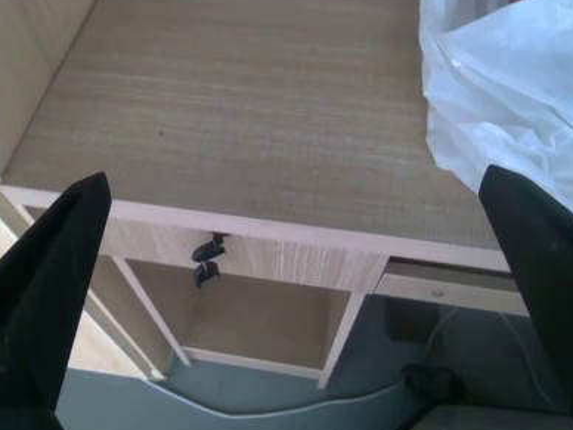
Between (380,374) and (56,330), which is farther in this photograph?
(380,374)

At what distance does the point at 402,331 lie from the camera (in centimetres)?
104.3

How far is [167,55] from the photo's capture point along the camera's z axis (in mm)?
440

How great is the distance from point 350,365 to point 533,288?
3.118ft

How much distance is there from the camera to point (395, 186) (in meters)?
0.376

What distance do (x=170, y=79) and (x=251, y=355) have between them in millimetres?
599

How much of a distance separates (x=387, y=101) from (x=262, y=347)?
599 millimetres

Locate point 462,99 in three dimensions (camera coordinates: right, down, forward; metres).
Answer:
(0.126, -0.083, 0.351)

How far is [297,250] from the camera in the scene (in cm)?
42.6

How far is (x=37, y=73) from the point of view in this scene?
395mm

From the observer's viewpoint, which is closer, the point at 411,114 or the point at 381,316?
the point at 411,114

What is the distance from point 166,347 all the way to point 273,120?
0.655m

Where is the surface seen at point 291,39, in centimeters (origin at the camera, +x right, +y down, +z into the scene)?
(0.5, -16.9, 45.9)

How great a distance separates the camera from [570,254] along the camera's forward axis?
0.096 meters

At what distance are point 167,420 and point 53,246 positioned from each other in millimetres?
959

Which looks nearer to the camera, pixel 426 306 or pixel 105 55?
pixel 105 55

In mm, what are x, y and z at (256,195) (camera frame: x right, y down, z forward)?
(-23, -14, 366)

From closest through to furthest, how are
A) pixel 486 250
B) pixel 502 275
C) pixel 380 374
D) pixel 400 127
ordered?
pixel 486 250
pixel 400 127
pixel 502 275
pixel 380 374

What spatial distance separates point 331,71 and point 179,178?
17.5 cm

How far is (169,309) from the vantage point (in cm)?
76.1

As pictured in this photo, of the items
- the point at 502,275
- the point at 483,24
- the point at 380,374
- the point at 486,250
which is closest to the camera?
the point at 483,24

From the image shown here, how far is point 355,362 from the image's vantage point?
3.308ft

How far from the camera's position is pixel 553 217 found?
0.106 meters
